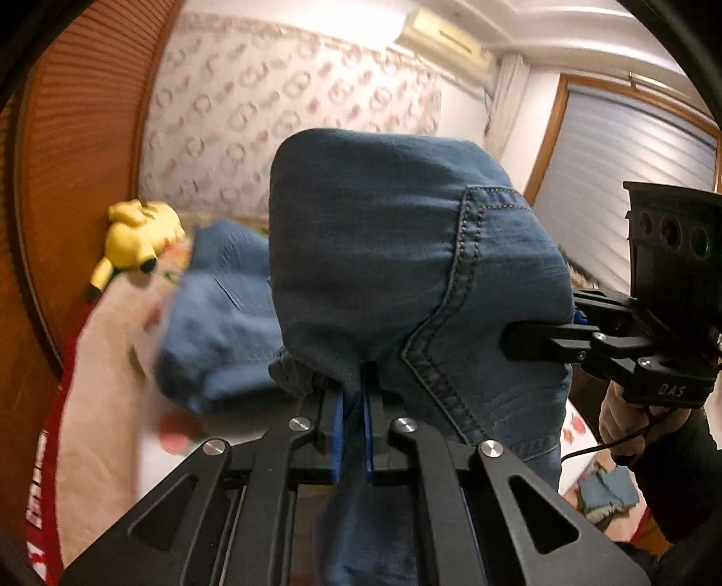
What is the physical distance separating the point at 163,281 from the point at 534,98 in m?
2.68

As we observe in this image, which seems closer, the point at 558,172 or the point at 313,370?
the point at 313,370

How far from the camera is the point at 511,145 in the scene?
5.813 feet

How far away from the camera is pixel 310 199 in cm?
10.1

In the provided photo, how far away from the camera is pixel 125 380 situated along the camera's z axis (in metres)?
0.39

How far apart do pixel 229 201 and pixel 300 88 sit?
3.167ft

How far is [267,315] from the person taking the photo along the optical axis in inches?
10.93

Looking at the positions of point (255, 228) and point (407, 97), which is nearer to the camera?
point (255, 228)

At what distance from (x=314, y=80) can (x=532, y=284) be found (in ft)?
6.79

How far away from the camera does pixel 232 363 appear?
0.22 metres

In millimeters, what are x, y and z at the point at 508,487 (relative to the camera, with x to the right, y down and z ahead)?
(37, 45, 49)

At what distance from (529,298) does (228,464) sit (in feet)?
0.41

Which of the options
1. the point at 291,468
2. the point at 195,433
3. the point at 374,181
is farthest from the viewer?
the point at 195,433

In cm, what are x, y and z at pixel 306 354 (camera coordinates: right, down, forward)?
(-1.8, 2.0, 10.6)

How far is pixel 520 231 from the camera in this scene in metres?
0.10

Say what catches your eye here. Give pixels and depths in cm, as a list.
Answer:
- yellow plush toy [131, 238]: 62.4 cm

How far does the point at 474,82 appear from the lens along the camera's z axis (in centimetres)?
162.6

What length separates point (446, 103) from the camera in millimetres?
1792
